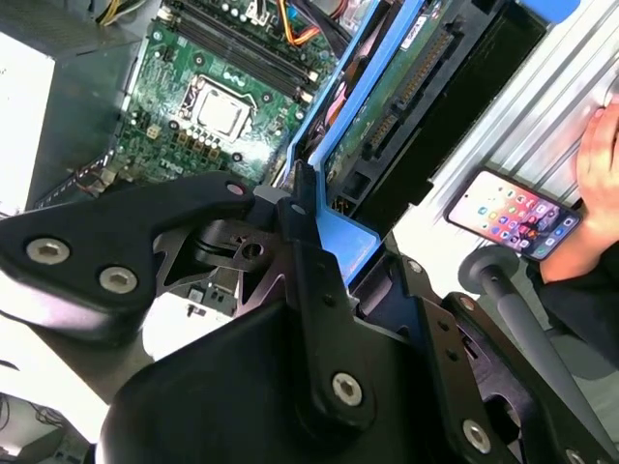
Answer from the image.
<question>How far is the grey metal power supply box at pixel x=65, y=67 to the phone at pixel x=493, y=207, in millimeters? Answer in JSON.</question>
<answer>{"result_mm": 451}</answer>
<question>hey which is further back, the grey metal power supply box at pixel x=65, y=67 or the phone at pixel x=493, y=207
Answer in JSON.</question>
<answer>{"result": "phone"}</answer>
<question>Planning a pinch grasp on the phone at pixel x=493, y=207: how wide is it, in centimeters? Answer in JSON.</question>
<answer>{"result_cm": 8.1}</answer>
